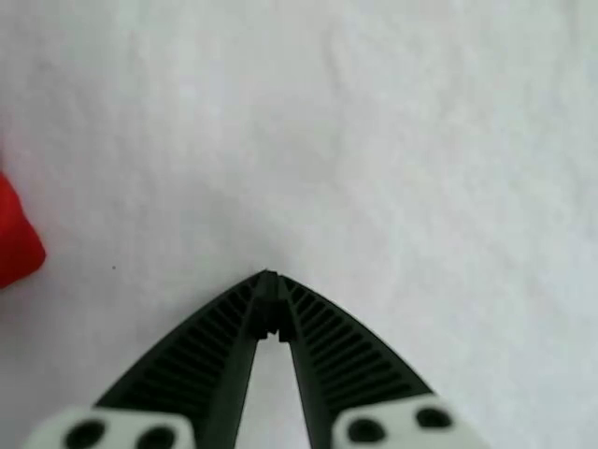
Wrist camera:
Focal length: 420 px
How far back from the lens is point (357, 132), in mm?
119 millimetres
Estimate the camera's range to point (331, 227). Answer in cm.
12.4 centimetres
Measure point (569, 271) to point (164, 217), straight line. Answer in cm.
11.9 centimetres
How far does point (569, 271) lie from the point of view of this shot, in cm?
12.2 centimetres
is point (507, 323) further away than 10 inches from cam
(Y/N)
N
